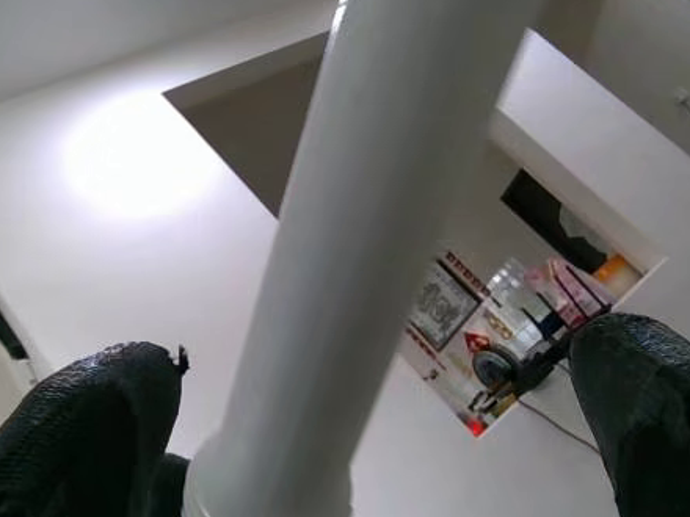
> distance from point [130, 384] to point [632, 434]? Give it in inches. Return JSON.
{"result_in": 2.5}
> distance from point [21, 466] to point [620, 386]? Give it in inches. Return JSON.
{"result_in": 2.9}
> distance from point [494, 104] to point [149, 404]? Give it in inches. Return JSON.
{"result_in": 2.3}
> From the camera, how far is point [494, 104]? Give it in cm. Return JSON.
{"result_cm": 7.9}
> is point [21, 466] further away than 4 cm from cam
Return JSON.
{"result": true}
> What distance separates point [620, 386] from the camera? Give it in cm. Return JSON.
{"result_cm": 8.5}
